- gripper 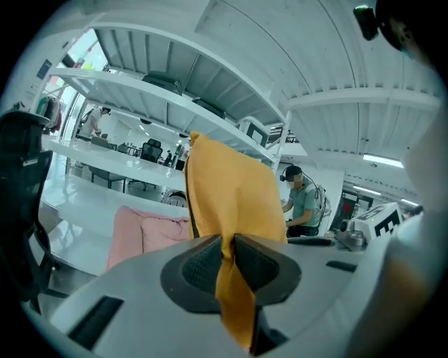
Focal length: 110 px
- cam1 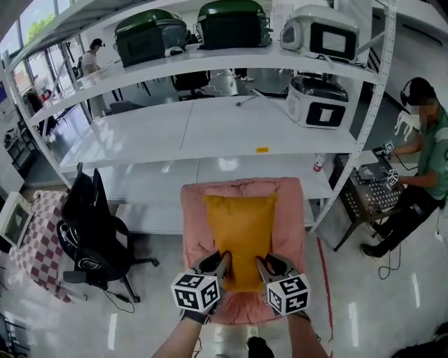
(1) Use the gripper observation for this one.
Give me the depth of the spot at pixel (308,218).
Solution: about 1.003 meters
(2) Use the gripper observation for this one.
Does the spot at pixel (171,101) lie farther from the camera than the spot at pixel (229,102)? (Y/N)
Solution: N
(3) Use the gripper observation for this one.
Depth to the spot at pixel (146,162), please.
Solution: about 0.730 meters
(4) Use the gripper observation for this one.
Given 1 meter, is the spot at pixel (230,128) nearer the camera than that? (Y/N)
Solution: Y
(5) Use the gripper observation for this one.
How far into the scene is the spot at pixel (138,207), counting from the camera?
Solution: about 0.753 meters
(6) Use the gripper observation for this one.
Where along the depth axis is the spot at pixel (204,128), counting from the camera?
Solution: about 0.749 meters
